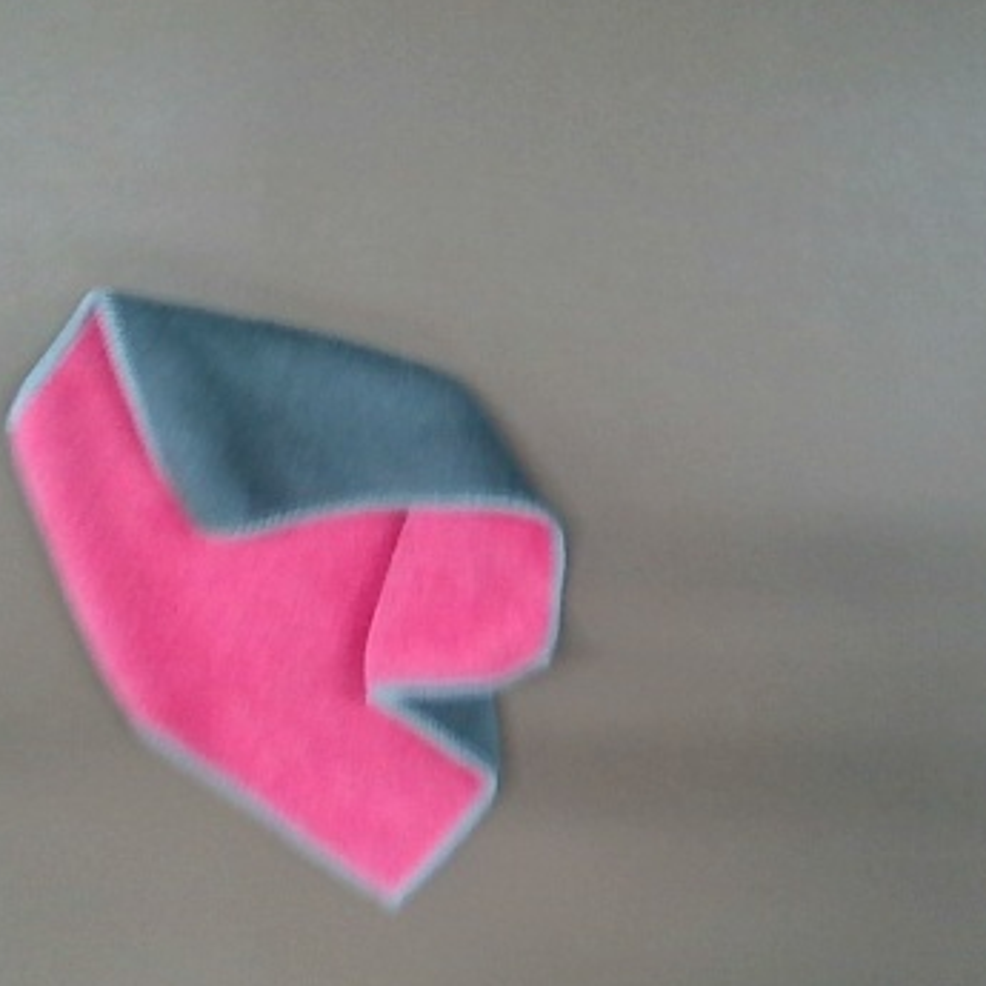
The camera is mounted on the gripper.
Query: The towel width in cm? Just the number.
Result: 21.5
